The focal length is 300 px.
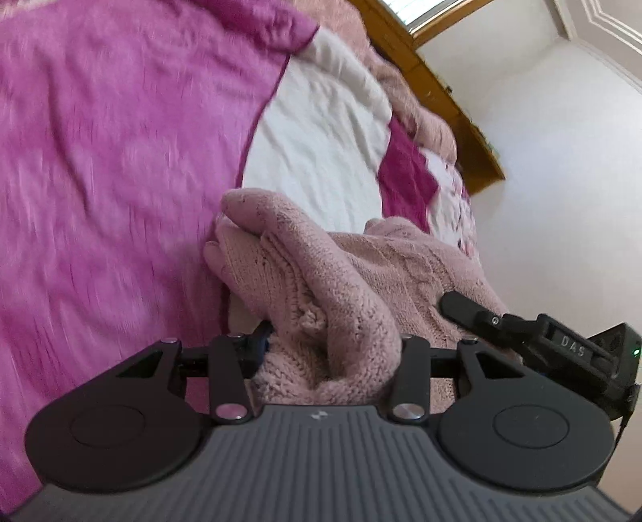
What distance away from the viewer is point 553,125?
5.575 feet

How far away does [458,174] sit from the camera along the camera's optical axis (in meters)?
1.045

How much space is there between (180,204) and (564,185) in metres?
2.263

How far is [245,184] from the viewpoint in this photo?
318 millimetres

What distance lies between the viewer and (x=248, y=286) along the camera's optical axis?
0.139 m

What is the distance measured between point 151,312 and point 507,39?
3320 millimetres

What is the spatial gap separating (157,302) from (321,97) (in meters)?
0.505

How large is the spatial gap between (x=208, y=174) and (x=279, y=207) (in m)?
0.181

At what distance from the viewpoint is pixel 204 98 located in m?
0.328

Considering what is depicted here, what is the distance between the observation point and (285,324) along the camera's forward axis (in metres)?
0.120

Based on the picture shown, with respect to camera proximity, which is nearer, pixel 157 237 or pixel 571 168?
pixel 157 237

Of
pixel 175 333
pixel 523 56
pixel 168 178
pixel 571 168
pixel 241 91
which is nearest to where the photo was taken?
pixel 175 333

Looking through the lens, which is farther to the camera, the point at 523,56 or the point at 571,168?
the point at 523,56

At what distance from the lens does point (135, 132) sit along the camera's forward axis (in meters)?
0.231

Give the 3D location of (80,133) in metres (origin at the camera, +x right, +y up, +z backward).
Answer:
(-0.203, 0.100, -0.178)

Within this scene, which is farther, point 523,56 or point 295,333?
point 523,56

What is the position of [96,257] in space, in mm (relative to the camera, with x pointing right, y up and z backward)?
(-153, -4, -164)

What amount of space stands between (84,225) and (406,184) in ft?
2.031

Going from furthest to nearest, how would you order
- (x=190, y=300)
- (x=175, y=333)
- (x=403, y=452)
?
(x=190, y=300) > (x=175, y=333) > (x=403, y=452)

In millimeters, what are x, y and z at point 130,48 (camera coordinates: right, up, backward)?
(-228, 243, -242)

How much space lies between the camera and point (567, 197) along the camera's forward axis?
1.502 metres

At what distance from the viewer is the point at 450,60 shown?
2.244 metres

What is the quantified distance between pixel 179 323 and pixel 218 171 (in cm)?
17.0
